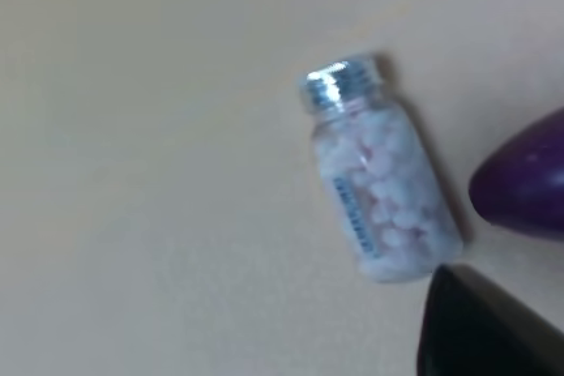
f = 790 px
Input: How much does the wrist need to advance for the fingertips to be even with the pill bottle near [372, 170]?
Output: Approximately 15.8 centimetres.
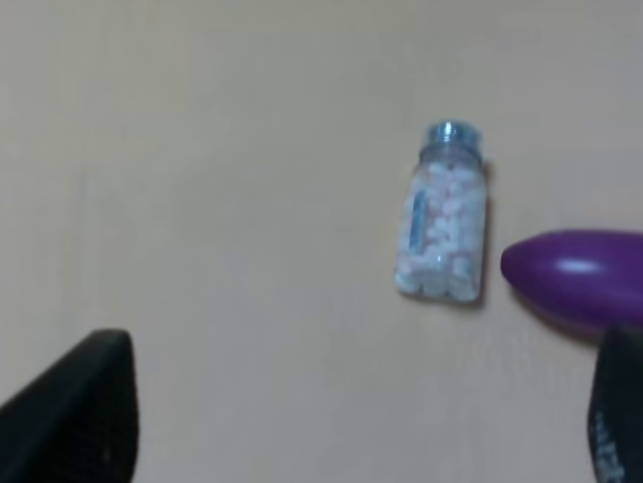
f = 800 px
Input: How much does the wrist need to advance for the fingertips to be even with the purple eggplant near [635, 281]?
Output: Approximately 20.6 centimetres.
